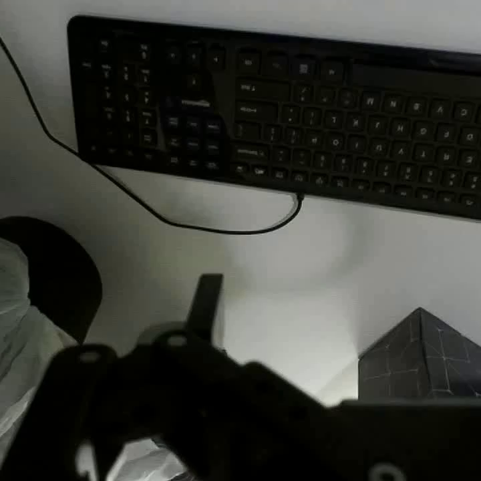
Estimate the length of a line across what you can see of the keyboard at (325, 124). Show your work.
Physical size ≈ 13.6 cm
Endpoints: (317, 195), (335, 40)
Size in pixels = √((335 − 317)² + (195 − 40)²) = 156 px
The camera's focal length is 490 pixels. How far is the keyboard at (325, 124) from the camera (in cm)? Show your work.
Depth = focal length × physical size / size in pixels = 490 × 13.6 / 156 = 42.7 cm
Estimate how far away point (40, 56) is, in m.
0.474
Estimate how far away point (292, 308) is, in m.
0.566
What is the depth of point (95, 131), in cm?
49.1
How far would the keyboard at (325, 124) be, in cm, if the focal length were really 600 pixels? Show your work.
Depth = focal length × physical size / size in pixels = 600 × 13.6 / 156 = 52.3 cm
